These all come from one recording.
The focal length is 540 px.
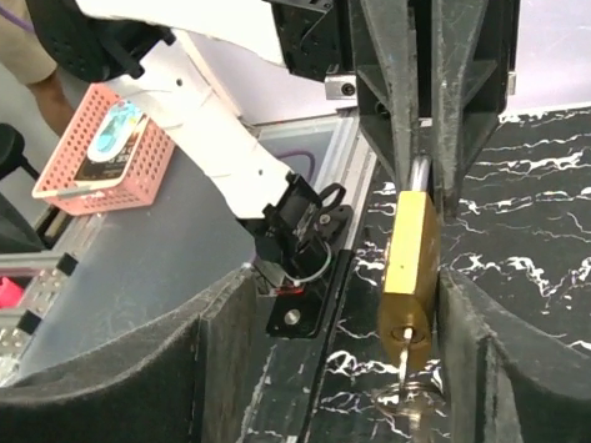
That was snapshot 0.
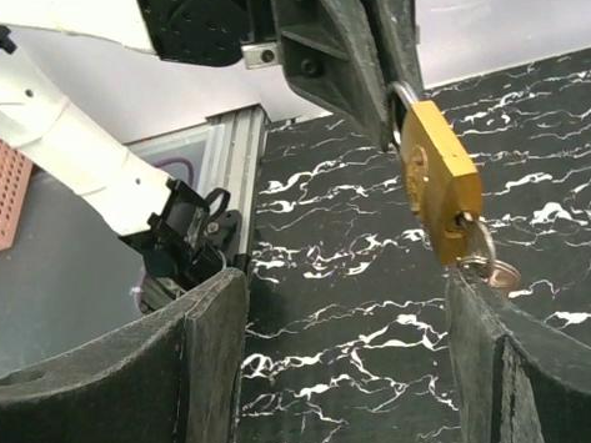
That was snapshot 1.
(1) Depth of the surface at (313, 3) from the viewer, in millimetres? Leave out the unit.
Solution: 214
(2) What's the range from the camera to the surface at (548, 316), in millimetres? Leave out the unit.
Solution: 492
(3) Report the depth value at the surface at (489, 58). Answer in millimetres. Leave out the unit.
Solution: 751
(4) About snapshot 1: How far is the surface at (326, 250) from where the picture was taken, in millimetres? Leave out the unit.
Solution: 648
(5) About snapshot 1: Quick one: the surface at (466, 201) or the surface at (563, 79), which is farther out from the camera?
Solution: surface at (563, 79)
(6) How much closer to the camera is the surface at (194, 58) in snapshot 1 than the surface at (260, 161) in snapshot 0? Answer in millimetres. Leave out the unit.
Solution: 233
